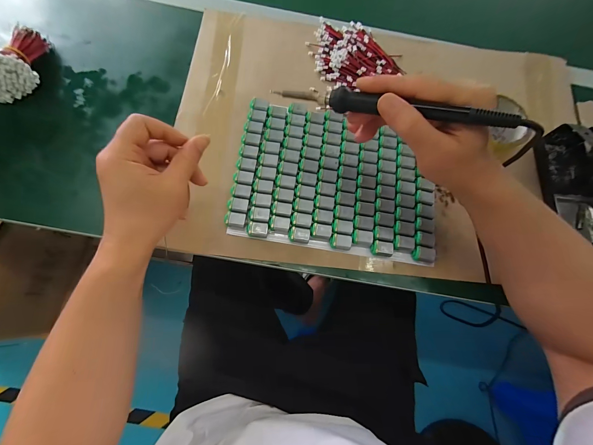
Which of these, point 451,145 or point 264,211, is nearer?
point 451,145

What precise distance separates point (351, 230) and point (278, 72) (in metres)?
0.28

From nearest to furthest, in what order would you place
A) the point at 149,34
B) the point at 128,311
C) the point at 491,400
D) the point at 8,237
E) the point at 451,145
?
1. the point at 451,145
2. the point at 128,311
3. the point at 149,34
4. the point at 8,237
5. the point at 491,400

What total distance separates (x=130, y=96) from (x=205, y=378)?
48.9 centimetres

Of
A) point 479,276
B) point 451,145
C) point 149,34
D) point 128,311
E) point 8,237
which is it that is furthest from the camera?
point 8,237

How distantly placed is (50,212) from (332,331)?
49.8 centimetres

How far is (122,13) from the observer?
1.403 feet

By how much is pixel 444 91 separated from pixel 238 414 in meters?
0.47

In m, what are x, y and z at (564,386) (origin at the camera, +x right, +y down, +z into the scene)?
(0.285, 0.174, 0.276)

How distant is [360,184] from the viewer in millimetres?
357

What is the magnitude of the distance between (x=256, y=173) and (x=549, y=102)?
0.51m

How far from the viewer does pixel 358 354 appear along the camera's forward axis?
49.6 centimetres

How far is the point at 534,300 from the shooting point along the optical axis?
274mm

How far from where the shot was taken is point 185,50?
41.5 centimetres

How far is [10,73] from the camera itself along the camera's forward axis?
0.34 m

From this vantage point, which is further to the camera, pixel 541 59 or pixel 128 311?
pixel 541 59

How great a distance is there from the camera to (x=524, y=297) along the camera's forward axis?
0.934ft

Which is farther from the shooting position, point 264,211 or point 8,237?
point 8,237

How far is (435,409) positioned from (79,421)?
1.28 meters

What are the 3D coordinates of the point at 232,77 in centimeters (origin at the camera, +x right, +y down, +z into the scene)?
(-10.0, -22.8, 40.9)

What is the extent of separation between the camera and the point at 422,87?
0.21 m

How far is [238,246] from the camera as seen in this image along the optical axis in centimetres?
33.6

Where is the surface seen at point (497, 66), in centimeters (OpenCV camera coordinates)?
(36.0, -27.9, 46.6)
